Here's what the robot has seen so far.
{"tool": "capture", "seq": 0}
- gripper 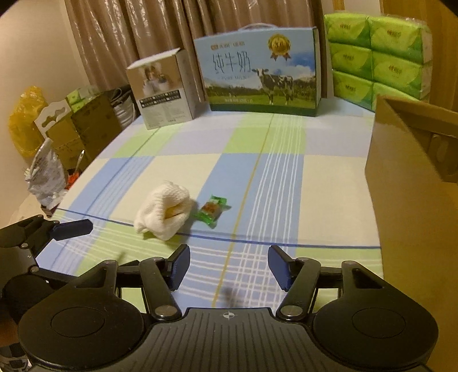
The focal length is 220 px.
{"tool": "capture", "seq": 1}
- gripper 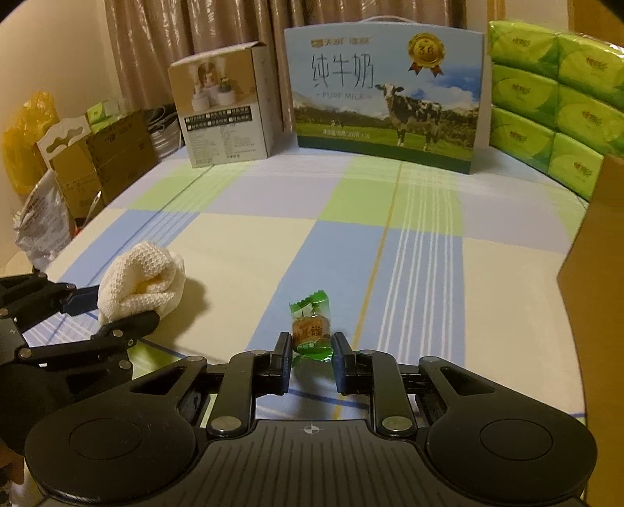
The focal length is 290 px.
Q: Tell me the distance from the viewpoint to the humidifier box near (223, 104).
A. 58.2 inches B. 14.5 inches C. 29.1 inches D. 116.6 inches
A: B
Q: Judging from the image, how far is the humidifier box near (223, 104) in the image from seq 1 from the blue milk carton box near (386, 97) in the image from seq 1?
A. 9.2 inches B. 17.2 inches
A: A
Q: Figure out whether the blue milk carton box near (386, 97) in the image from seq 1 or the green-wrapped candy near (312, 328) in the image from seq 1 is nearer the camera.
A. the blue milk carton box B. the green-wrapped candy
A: B
